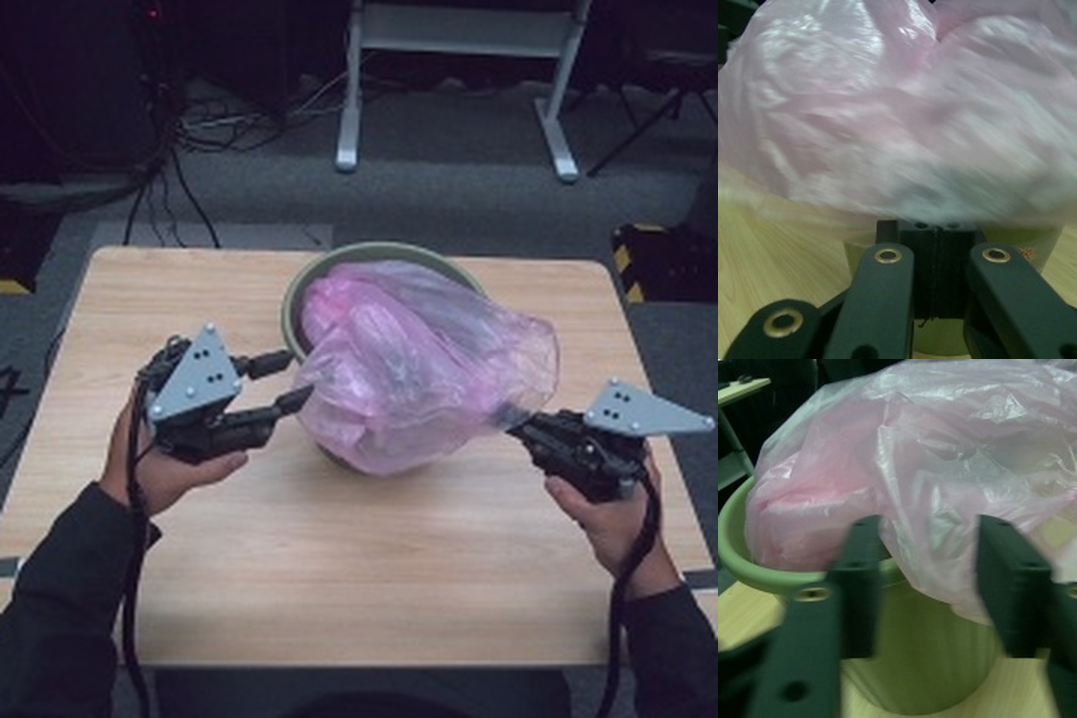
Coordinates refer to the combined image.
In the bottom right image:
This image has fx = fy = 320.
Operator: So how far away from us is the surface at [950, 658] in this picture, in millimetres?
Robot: 230 mm
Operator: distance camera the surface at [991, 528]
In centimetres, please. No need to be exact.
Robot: 10 cm
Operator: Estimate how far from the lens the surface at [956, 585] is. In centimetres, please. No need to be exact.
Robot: 12 cm
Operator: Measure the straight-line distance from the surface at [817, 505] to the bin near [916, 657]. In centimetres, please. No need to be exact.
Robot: 12 cm
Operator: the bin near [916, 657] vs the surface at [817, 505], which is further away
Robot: the bin near [916, 657]
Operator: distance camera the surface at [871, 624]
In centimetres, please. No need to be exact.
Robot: 8 cm
